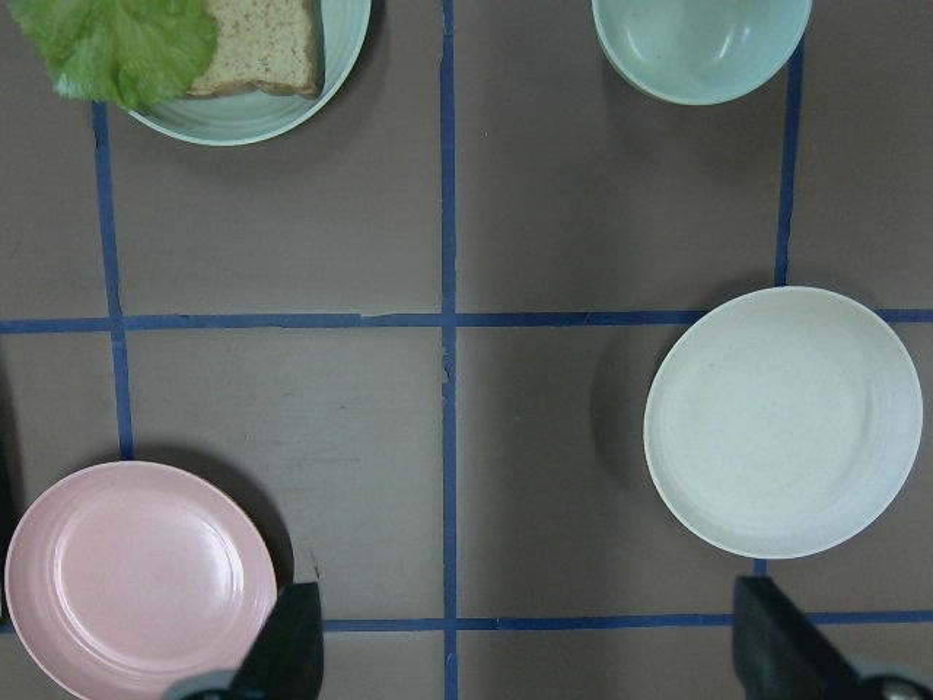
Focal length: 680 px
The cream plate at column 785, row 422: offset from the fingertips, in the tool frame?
Right by 8.7 in / down by 1.3 in / forward by 13.6 in.

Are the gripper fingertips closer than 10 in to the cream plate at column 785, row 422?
No.

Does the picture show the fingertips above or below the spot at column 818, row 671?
Above.

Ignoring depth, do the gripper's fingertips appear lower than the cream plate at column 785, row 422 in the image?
Yes.

